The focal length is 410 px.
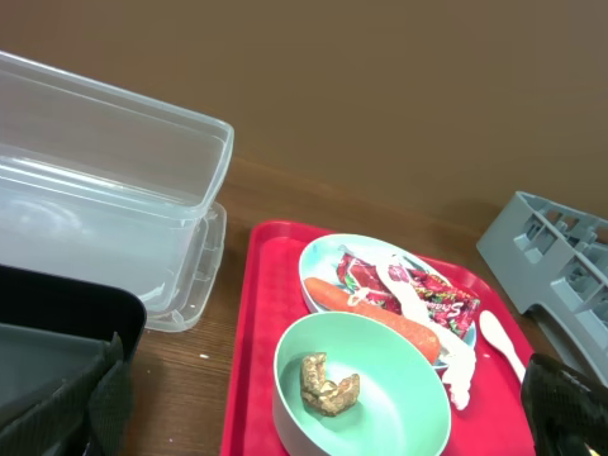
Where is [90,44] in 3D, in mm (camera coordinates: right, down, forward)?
(-266, -229, 524)

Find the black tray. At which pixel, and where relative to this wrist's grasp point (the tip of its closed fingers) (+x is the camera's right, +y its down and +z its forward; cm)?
(8, 342), offset (-18.6, 3.6, 16.5)

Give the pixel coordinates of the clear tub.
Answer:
[60,190]

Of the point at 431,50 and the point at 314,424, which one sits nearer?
the point at 314,424

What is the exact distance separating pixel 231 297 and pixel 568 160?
1.824 ft

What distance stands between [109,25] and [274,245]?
343 millimetres

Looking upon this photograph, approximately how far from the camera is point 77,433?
0.081 metres

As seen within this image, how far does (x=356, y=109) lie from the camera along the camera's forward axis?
56.8 cm

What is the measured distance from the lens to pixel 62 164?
0.421 meters

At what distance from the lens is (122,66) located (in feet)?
1.762

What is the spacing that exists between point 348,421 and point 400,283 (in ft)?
0.456

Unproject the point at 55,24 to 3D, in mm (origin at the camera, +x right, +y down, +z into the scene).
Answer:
(-301, -247, 512)

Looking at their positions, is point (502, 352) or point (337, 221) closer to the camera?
point (502, 352)

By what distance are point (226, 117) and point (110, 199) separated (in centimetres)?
22.0

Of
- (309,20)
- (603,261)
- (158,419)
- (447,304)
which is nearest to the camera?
(158,419)

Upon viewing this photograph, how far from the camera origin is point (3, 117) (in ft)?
1.293

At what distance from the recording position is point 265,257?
416mm

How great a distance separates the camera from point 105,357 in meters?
0.090

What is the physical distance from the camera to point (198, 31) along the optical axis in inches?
20.27
